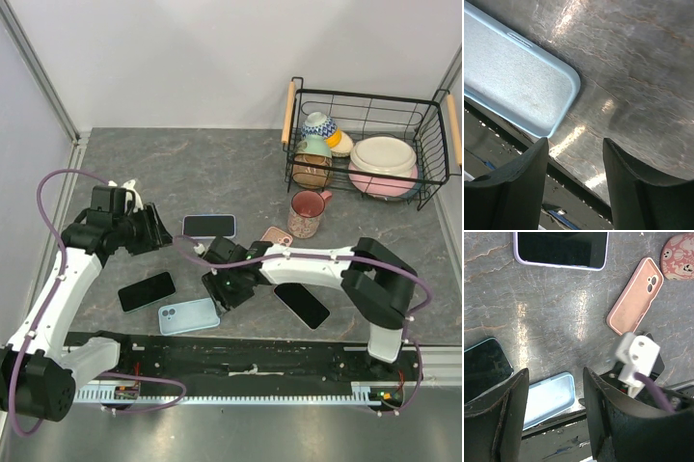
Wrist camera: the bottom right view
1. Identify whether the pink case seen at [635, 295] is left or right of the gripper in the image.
right
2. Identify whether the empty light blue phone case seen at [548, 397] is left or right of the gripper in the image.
left
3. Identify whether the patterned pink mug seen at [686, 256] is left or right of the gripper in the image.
right
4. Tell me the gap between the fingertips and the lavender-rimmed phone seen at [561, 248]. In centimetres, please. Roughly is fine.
20 cm
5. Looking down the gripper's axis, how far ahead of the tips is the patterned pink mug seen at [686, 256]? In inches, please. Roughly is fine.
10 in
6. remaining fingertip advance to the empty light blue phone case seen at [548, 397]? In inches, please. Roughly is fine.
3 in
